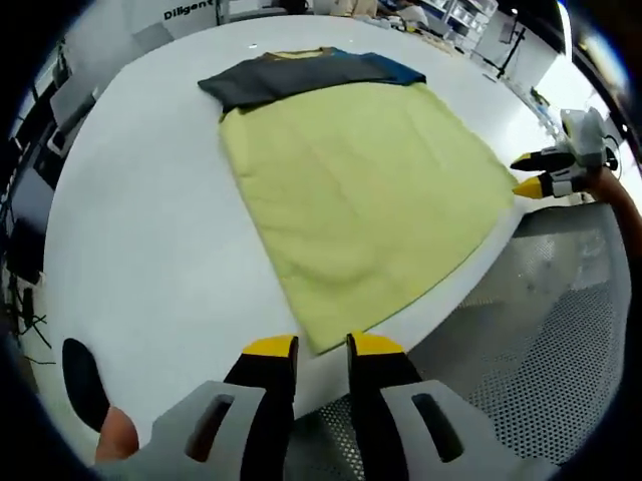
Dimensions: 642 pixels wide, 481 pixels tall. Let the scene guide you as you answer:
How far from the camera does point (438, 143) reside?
219 millimetres

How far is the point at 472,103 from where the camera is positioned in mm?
331

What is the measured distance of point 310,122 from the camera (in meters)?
0.196

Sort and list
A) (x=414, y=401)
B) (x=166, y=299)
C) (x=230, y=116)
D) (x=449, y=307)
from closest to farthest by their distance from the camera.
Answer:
(x=414, y=401) < (x=166, y=299) < (x=449, y=307) < (x=230, y=116)

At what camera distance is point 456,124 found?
9.99 inches

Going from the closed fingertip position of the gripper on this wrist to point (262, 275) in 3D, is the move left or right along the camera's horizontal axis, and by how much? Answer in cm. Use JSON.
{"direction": "left", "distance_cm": 4.0}

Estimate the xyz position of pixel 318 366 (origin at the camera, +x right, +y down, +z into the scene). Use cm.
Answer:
(-0.5, 8.1, 12.0)

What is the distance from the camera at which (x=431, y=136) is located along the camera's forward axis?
0.731 feet

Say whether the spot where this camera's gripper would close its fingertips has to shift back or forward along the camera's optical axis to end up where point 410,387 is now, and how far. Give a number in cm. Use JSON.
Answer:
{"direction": "back", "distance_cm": 6.7}

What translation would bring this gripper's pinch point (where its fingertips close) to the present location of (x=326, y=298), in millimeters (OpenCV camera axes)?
(3, -13, 11)

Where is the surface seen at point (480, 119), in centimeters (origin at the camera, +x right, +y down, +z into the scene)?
(31.8, -24.8, 29.7)

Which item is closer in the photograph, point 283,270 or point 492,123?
point 283,270

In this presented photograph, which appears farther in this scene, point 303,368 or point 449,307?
point 449,307

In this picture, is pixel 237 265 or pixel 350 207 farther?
pixel 350 207

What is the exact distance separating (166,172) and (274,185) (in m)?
0.115

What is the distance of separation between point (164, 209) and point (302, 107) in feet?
0.582

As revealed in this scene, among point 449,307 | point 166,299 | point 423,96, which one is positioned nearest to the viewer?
point 166,299

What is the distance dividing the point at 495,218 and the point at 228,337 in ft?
0.930

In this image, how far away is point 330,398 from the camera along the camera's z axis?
112 mm

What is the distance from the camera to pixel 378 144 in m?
0.197

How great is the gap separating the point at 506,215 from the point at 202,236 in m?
0.326

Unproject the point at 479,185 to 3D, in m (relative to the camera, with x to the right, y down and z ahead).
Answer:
(0.189, -0.067, 0.205)

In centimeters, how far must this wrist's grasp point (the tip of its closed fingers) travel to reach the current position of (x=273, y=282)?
4.1

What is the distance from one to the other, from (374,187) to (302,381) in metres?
0.158

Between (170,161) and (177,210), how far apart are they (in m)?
0.065

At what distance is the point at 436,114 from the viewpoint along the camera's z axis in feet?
0.824

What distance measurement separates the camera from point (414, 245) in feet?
0.524
